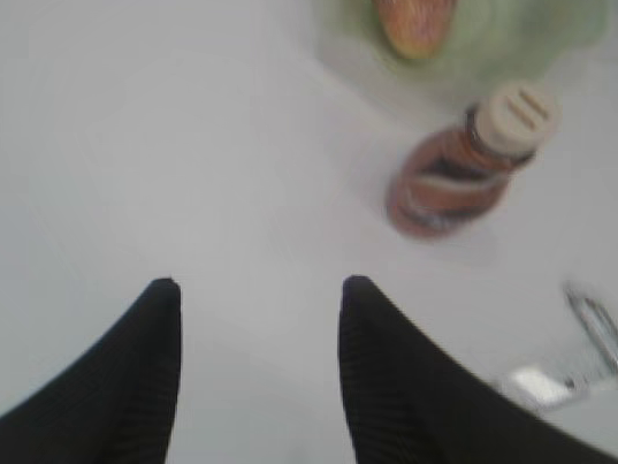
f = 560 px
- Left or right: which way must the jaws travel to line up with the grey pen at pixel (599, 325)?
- right
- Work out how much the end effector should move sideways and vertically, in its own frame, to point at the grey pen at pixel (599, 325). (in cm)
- 21.8 centimeters right, 15.0 centimeters down
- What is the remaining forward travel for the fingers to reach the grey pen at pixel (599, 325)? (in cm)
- ~20.4 centimeters
